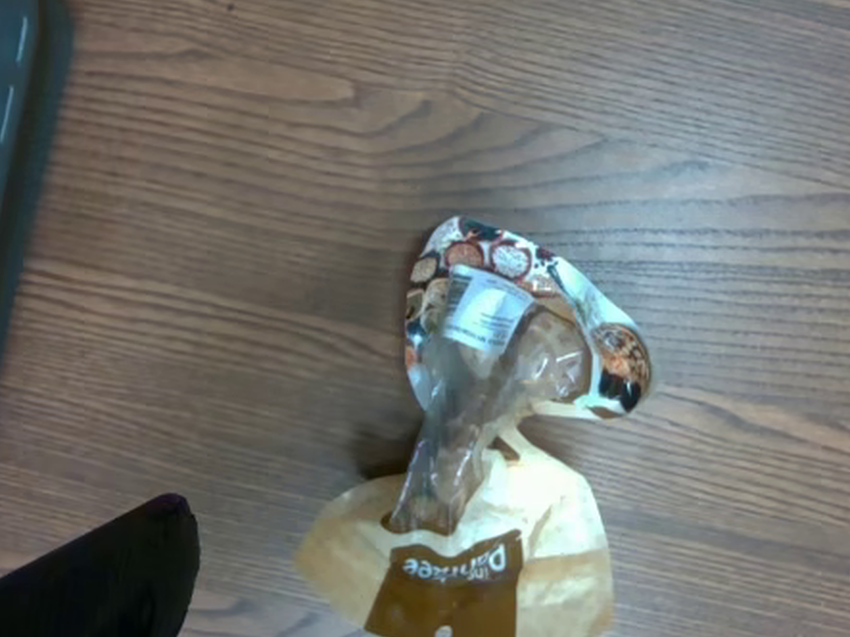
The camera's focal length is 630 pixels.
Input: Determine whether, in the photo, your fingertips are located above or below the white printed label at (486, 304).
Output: below
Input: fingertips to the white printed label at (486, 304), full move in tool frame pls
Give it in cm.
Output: 1.4 centimetres to the left, 5.2 centimetres down, 19.2 centimetres forward
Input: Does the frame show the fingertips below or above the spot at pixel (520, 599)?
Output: above
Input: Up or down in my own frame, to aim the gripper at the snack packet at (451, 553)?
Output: down
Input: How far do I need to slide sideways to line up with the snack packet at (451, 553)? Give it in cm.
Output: 3.0 centimetres to the left
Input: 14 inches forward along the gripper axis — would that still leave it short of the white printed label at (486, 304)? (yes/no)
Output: no
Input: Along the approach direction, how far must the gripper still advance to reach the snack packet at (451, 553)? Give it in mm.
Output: approx. 139 millimetres
